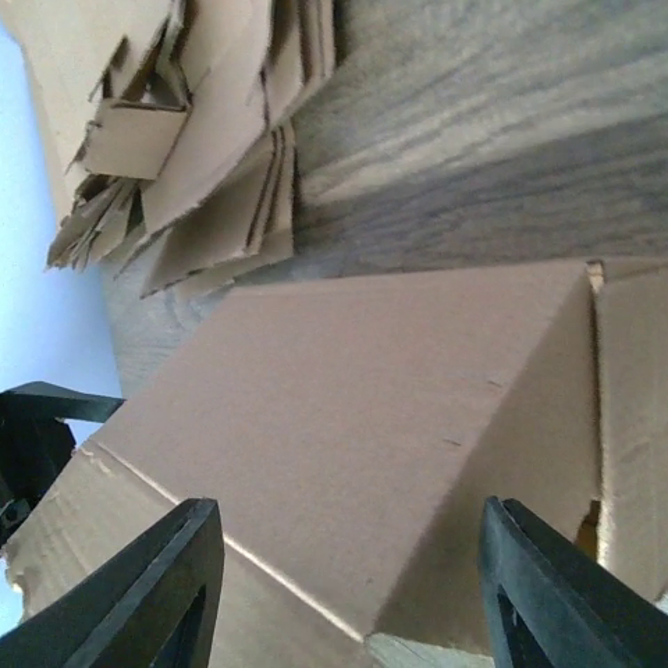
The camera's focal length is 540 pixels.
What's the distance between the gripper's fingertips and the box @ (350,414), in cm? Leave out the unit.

3.8

